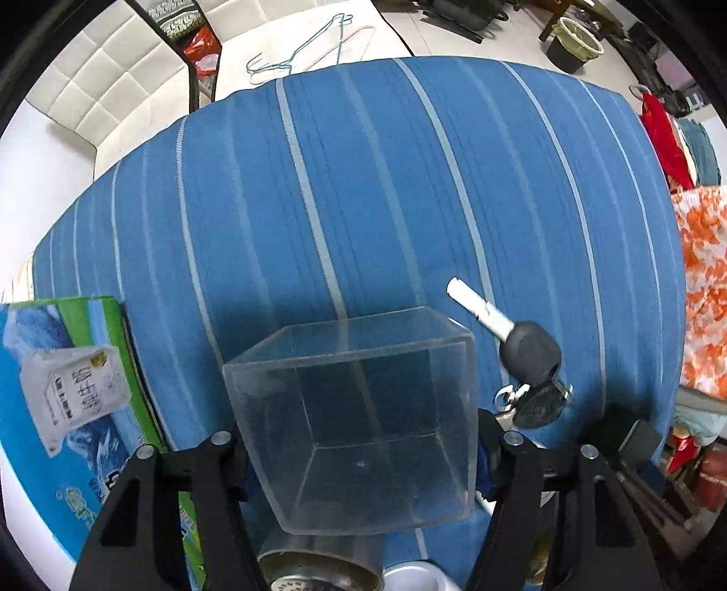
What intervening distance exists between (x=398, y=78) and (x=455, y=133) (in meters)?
0.048

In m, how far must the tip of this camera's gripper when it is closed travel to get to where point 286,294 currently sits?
0.057

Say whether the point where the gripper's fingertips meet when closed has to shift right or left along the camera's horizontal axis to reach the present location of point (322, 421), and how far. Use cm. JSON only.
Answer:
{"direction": "left", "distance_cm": 2.1}

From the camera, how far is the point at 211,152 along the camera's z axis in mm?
126

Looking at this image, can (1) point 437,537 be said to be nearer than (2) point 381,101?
No

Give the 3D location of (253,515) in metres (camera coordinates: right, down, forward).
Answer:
(-0.074, 0.135, 0.134)

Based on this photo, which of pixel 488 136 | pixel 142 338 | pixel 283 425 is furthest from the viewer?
pixel 142 338

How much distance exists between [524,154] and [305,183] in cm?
12.0

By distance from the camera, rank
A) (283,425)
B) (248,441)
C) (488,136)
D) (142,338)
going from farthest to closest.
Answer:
(142,338)
(488,136)
(283,425)
(248,441)

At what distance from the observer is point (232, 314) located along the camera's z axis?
0.440 feet

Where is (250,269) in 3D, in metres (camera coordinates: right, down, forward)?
(-0.059, -0.020, 0.131)

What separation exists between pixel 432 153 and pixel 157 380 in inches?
8.34

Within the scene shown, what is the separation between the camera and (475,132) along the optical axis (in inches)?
4.64

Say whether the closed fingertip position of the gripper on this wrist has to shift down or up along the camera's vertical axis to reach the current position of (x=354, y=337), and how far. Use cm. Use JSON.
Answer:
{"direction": "up", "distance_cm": 2.6}

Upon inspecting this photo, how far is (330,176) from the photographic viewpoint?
4.92 inches

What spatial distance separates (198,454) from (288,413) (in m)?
0.043

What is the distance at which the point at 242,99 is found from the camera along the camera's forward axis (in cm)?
12.1

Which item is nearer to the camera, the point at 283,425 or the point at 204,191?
the point at 283,425

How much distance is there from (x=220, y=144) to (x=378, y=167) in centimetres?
9.5

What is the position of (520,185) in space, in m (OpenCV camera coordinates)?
(0.081, -0.065, 0.119)

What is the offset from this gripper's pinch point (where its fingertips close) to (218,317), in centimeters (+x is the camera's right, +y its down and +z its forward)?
(-7.9, -3.0, 0.4)

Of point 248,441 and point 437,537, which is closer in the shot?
point 248,441

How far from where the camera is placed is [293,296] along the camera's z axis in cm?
13.2

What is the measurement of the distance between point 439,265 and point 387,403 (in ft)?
0.226

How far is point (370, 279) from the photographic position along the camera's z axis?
129mm

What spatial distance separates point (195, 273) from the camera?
0.133 meters

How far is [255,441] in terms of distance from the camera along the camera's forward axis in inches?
2.78
